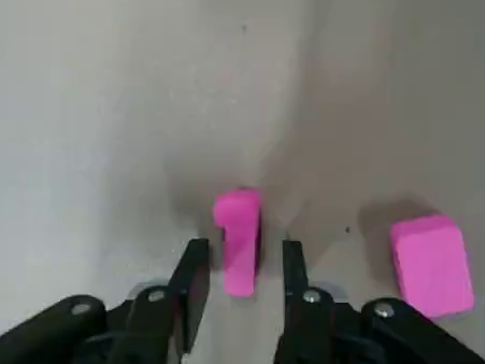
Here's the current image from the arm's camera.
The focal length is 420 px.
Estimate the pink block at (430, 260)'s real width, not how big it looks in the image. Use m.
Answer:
The pink block at (430, 260) measures 0.024 metres across.
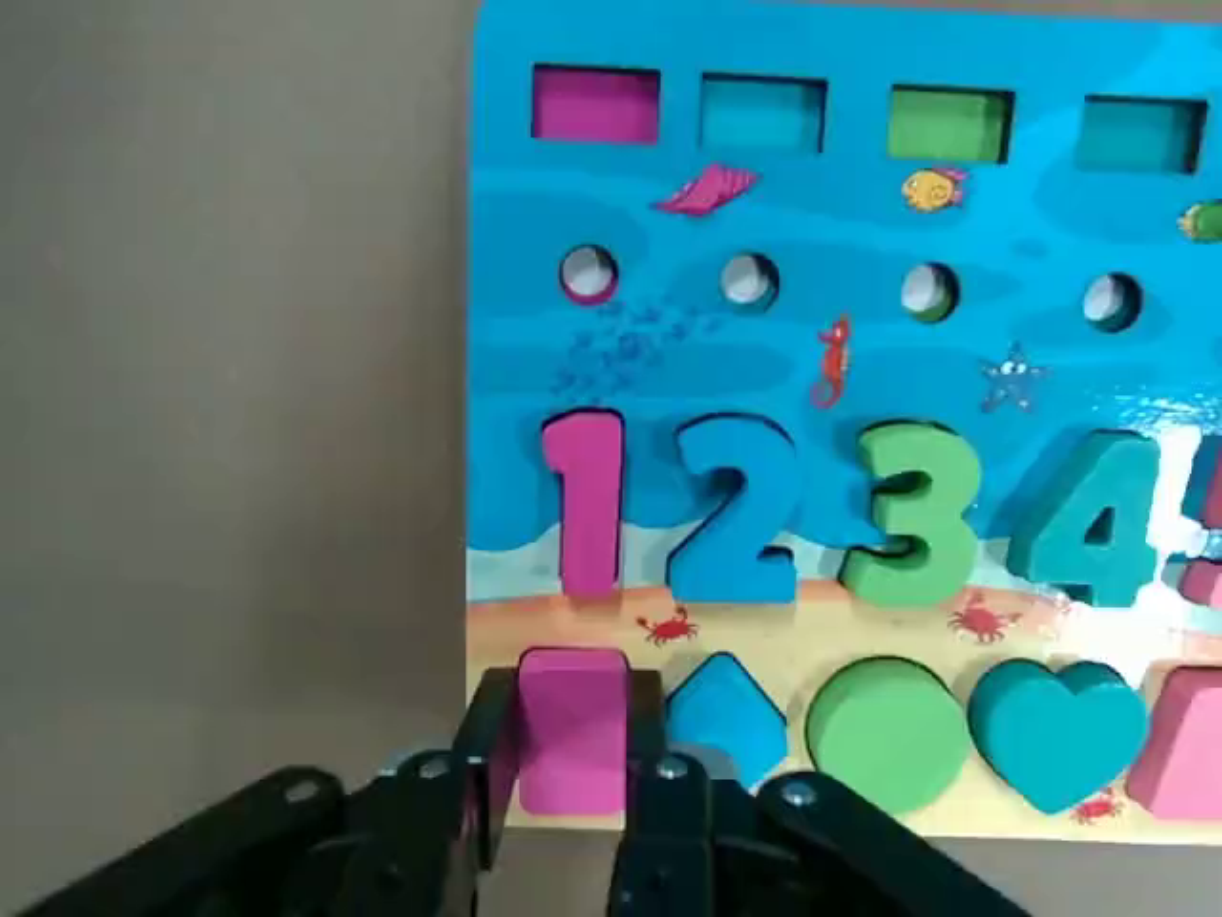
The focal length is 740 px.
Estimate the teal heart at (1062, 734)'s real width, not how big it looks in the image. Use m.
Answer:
The teal heart at (1062, 734) measures 0.035 metres across.
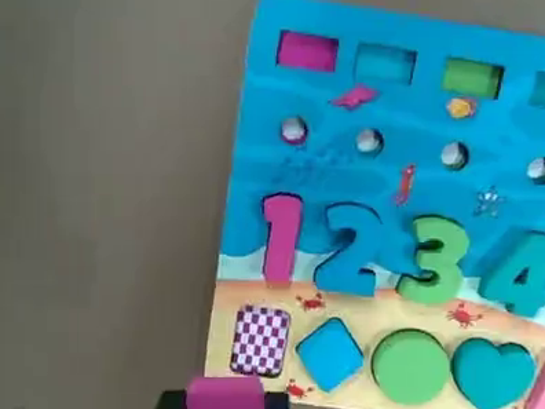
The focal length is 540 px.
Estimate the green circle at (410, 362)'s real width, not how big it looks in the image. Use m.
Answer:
The green circle at (410, 362) measures 0.035 metres across.
